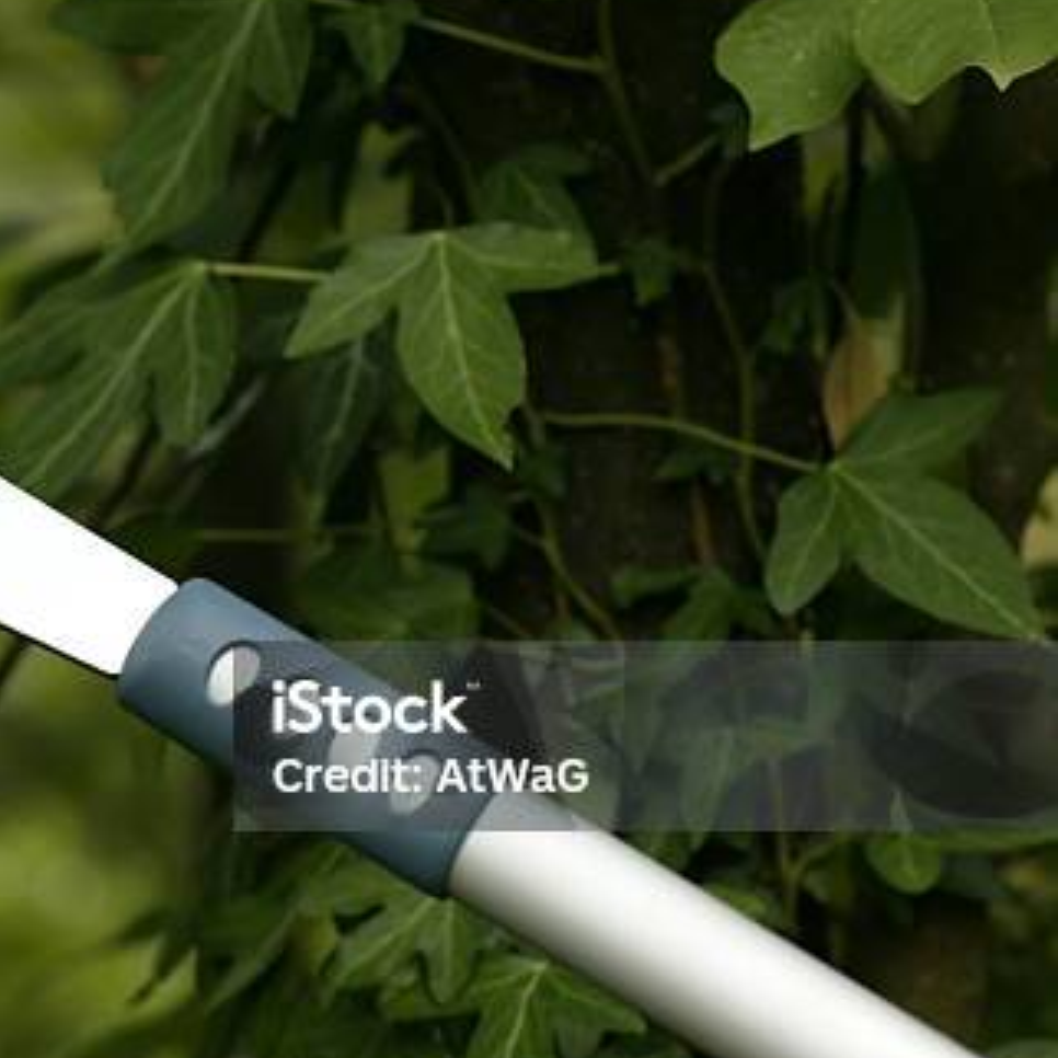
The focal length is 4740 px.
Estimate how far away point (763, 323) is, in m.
1.329
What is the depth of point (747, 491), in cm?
131.9
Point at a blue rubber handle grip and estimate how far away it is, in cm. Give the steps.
Location: (297, 655)
Opposite edges: (146, 622), (464, 836)
Apparent span = √((464 - 146)² + (836 - 622)²) = 383 px
Real span ≈ 9.0 cm
Distance from the camera = focal length × real span / apparent span = 4740 × 9.0 / 383 = 111.4 cm
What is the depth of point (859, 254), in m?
1.328
